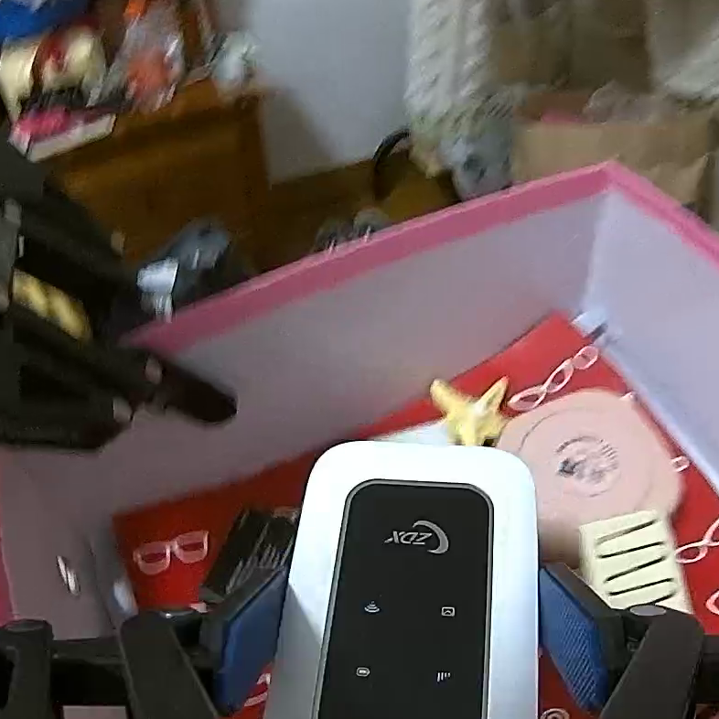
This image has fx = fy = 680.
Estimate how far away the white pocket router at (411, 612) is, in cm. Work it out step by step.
Actual size ≈ 5.0 cm
Opposite edges: (285, 610), (537, 614)
Apparent size = √((537 - 285)² + (614 - 610)²) = 252 px
Distance = focal length · actual size / apparent size = 680 · 5.0 / 252 = 13.5 cm
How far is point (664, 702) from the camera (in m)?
0.069
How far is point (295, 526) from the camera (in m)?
0.284
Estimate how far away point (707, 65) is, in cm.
91.8
